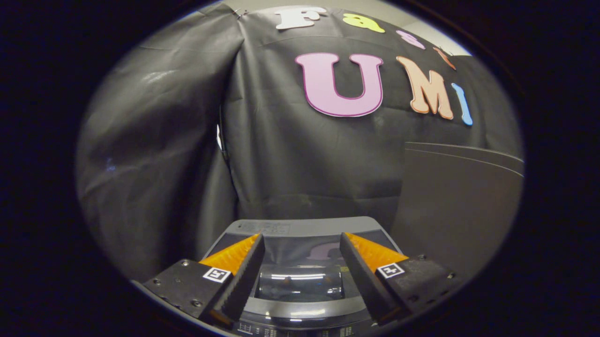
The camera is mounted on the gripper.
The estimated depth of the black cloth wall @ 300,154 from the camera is 21.0 in.
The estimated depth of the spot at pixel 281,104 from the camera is 19.4 in.
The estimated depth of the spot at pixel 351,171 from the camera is 20.5 in.
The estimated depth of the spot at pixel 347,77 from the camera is 17.6 in.
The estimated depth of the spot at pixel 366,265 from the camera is 3.1 in.
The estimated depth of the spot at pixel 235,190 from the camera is 21.4 in.
